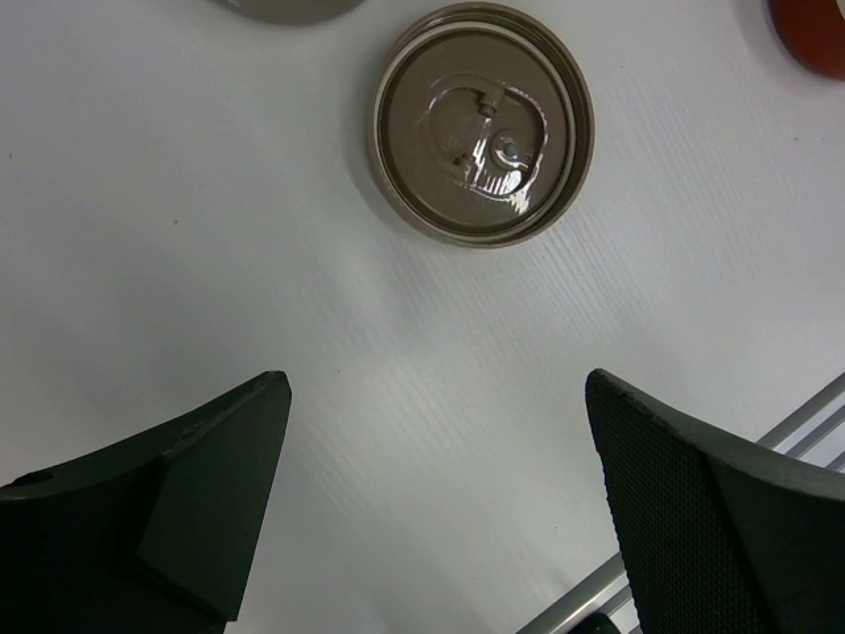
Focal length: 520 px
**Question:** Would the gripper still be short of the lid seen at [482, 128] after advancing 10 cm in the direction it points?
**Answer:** Yes

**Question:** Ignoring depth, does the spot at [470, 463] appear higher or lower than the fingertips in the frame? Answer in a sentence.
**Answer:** The spot at [470, 463] is lower in the frame.

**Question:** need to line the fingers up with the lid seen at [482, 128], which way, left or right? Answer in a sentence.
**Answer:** In this image, the lid seen at [482, 128] sits on the gripper's right.

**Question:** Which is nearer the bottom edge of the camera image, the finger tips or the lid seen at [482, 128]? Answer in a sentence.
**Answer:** The finger tips are nearer the bottom of the camera image than the lid seen at [482, 128].

